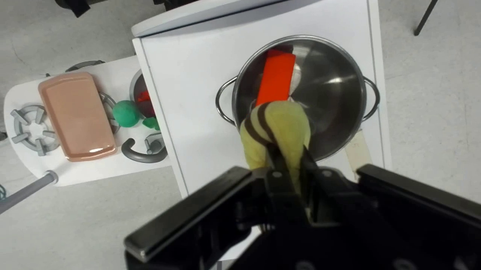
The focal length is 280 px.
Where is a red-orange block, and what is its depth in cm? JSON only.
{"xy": [277, 76], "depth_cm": 26.9}
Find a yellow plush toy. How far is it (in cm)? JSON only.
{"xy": [288, 119], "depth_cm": 17.0}
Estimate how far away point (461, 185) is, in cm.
117.7
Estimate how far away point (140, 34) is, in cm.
29.6
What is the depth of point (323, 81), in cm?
28.5
